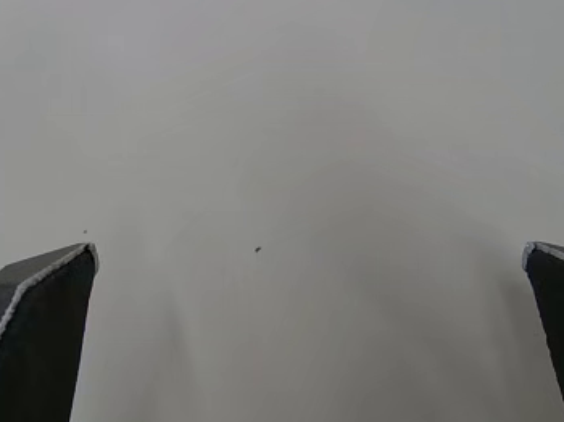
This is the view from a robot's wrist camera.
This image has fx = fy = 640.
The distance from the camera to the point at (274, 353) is 0.126 metres.
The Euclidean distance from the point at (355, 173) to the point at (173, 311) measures 0.051 metres.
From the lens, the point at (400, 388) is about 0.115 metres away.
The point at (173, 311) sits 0.139 metres from the camera.
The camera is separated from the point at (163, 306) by 0.140 metres.
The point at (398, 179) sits 0.141 metres from the camera.
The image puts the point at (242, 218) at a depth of 0.148 metres.
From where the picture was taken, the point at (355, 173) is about 0.145 metres away.
